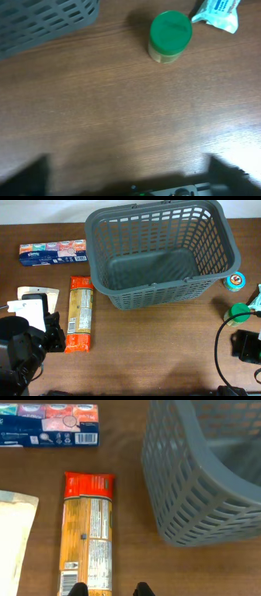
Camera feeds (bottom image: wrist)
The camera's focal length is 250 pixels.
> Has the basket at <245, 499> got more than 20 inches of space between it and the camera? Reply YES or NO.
NO.
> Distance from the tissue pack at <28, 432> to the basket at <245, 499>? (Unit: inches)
16.8
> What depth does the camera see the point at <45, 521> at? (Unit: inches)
17.8
